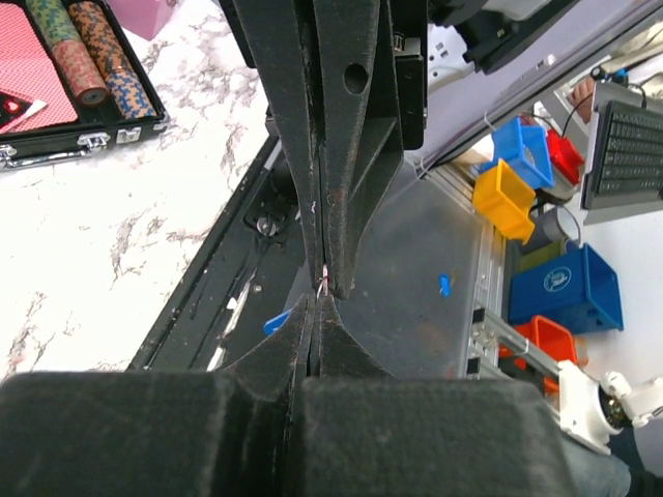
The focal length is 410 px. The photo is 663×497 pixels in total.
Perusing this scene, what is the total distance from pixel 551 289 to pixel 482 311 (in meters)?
1.664

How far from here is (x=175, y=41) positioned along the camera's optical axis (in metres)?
0.635

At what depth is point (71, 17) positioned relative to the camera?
0.510 metres

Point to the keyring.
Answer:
(324, 275)

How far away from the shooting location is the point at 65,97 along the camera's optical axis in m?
0.475

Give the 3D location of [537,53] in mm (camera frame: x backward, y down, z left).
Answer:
(-665, -332, -336)

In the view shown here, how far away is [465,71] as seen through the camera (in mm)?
466

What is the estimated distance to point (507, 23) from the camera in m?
0.428

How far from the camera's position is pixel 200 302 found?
51.5 cm

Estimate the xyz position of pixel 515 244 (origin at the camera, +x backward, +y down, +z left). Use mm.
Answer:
(-2728, -58, -1223)

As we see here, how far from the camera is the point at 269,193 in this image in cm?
63.2

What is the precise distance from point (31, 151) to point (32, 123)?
1.39 inches

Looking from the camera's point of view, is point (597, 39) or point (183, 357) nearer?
point (183, 357)

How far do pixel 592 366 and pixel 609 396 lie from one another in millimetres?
1620

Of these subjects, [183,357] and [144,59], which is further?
[144,59]

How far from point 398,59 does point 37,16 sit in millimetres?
543

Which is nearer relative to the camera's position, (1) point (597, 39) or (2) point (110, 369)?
(2) point (110, 369)

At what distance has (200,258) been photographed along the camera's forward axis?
1.756 feet
